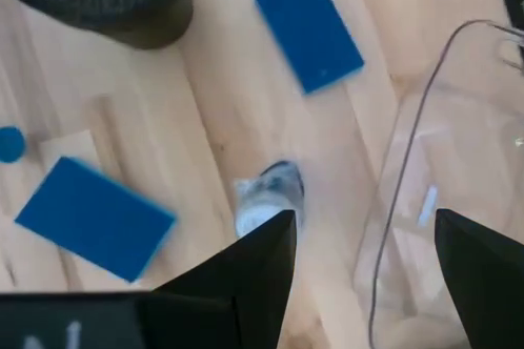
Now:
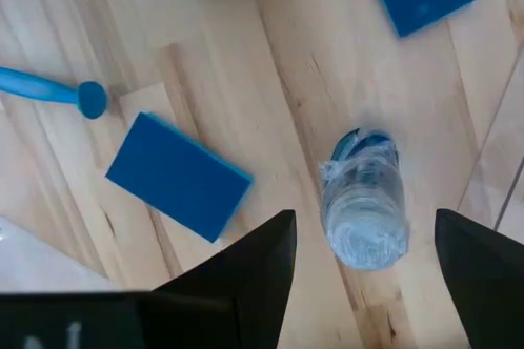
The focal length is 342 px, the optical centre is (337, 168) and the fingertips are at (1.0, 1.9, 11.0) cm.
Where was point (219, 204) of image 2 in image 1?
[140, 243]
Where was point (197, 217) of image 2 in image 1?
[115, 257]
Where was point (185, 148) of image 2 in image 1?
[107, 190]
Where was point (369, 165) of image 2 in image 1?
[275, 179]
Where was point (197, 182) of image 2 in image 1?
[118, 222]
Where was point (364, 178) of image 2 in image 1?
[271, 186]
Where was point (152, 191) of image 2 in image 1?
[66, 235]
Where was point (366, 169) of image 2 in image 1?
[272, 181]
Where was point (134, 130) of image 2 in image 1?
[52, 174]
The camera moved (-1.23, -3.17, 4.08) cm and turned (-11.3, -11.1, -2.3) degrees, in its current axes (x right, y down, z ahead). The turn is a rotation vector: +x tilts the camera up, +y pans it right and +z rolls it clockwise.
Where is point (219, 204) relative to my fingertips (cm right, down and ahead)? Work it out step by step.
Match in image 1: (140, 243)
Lens distortion: small
With the camera's turn undone = (140, 243) rotated by (11.3, 11.1, 2.3) degrees = (222, 165)
Disparity in y = 165 − 204 = -39 px
Pixels from centre = 165 − 168 = -3 px
Depth = (focal length × move down − pixels from centre × move ahead) ÷ disparity = (342 × (-3.17) − (-3) × 4.08) ÷ (-39) = (-1084.14 − (-12.24)) ÷ (-39) = -1071.9 ÷ (-39) = 27.5 cm
Right of the camera = (x − centre x) × depth ÷ focal length = (219 − 337) × 27.5 ÷ 342 = -9.5 cm
Down from the camera = (y − centre y) × depth ÷ focal length = (204 − 168) × 27.5 ÷ 342 = 2.9 cm
From the fingertips = (right, down, depth) − fingertips = (-9.5, 2.9, 27.5) − (1.0, 1.9, 11.0) = (-10.5, 1.0, 16.5) cm
Is that point where the fingertips would close? no
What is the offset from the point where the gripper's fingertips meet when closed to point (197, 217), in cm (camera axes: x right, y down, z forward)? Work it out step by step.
Match in image 1: (115, 257)
Lens distortion: small
With the camera's turn undone = (115, 257) rotated by (11.3, 11.1, 2.3) degrees = (202, 176)
Disparity in y = 176 − 217 = -41 px
Pixels from centre = 176 − 168 = 8 px
Depth = (focal length × move down − pixels from centre × move ahead) ÷ disparity = (342 × (-3.17) − 8 × 4.08) ÷ (-41) = (-1084.14 − 32.64) ÷ (-41) = -1116.78 ÷ (-41) = 27.2 cm
Right of the camera = (x − centre x) × depth ÷ focal length = (197 − 337) × 27.2 ÷ 342 = -11.1 cm
Down from the camera = (y − centre y) × depth ÷ focal length = (217 − 168) × 27.2 ÷ 342 = 3.9 cm
From the fingertips = (right, down, depth) − fingertips = (-11.1, 3.9, 27.2) − (1.0, 1.9, 11.0) = (-12.1, 2.0, 16.2) cm
Is that point where the fingertips would close? no
